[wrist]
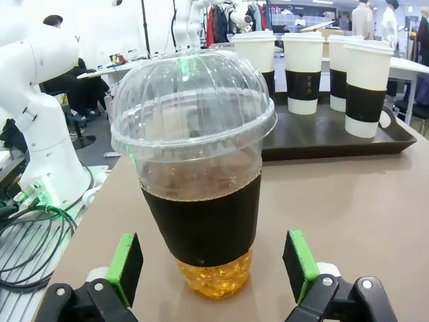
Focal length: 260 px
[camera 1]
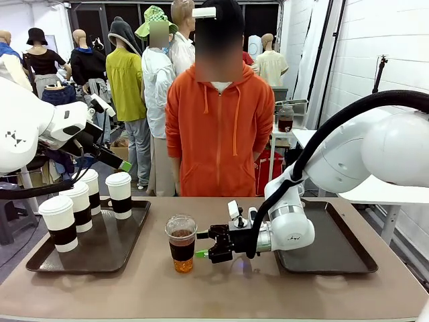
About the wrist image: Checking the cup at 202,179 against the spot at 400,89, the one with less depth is the cup at 202,179.
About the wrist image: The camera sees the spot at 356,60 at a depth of 34.6 centimetres.
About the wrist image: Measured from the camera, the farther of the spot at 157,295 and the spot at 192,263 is the spot at 157,295.
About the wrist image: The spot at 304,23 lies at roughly 453.7 centimetres from the camera.
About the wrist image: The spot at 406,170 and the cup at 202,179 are 35.7 centimetres apart.
